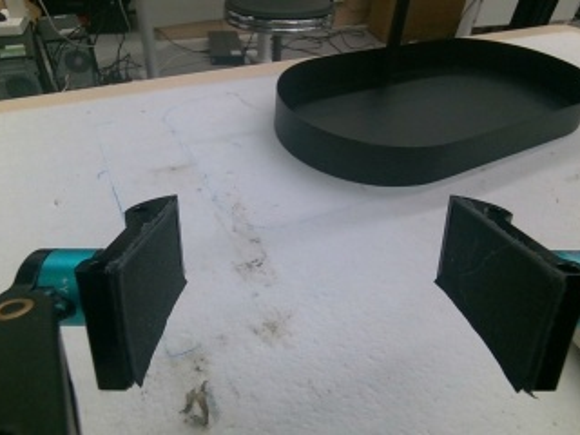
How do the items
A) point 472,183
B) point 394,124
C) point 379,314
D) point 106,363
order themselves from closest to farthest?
point 106,363 < point 379,314 < point 472,183 < point 394,124

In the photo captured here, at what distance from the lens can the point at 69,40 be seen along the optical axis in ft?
4.316

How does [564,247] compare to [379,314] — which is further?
[564,247]

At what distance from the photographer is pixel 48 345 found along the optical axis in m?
0.055

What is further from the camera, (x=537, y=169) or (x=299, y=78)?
(x=299, y=78)

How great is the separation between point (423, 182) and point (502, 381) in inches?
5.28

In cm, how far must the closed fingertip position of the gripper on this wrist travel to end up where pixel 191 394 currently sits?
8.4

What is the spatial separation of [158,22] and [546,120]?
1677 mm

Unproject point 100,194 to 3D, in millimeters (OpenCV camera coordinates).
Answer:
(-116, -14, 236)

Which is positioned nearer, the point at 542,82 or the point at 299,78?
the point at 299,78

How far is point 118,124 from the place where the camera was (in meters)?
0.302

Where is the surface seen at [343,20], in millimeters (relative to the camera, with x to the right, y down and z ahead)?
(361, -1336, 2673)

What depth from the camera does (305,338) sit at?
0.172 meters

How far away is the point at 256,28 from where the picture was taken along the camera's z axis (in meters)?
1.029

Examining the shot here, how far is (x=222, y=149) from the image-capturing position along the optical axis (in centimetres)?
28.2

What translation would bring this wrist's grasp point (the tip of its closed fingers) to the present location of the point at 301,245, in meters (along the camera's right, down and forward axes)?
(0.000, 0.008, 0.101)

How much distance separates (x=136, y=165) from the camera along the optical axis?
0.261 m

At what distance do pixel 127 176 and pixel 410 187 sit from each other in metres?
0.184

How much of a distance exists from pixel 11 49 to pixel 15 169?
1210mm

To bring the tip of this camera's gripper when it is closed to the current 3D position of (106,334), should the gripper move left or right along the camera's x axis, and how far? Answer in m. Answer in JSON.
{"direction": "left", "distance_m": 0.040}

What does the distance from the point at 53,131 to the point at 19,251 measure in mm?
126

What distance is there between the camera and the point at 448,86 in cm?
39.0

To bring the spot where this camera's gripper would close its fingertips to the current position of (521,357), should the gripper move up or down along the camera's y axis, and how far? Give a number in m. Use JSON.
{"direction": "down", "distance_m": 0.020}

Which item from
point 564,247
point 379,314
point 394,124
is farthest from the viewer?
point 394,124

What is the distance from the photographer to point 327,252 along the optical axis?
212 mm

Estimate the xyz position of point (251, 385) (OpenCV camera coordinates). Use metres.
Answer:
(-0.016, 0.066, 0.155)

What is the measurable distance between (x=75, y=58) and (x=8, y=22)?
20.7 centimetres
